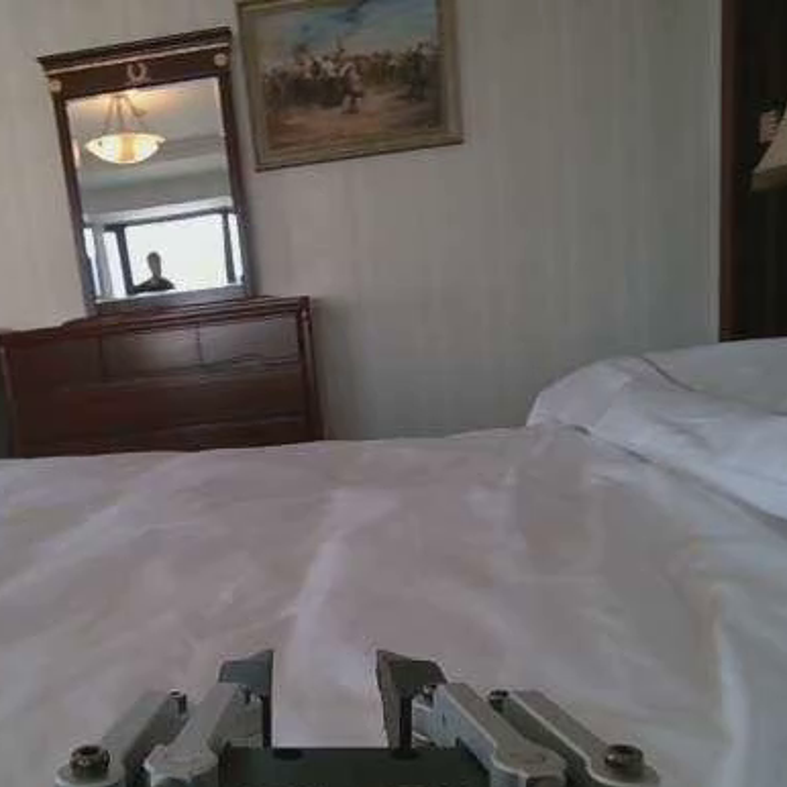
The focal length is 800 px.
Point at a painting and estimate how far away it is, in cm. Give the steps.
Pixel: (349, 76)
Opposite edges: (249, 85), (455, 72)
Span in pixels = sqrt((455 - 249)^2 + (85 - 72)^2) = 206 px
Real span: about 76.8 cm
Distance = focal length * real span / span in pixels = 800 * 76.8 / 206 = 298.3 cm
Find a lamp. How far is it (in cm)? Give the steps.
Pixel: (127, 143)
Opposite edges: (104, 122), (157, 149)
Span in pixels = sqrt((157 - 104)^2 + (149 - 122)^2) = 59 px
Real span: about 22.6 cm
Distance = focal length * real span / span in pixels = 800 * 22.6 / 59 = 306.4 cm
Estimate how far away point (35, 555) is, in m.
0.801
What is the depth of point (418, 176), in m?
3.043
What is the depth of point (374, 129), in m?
3.012
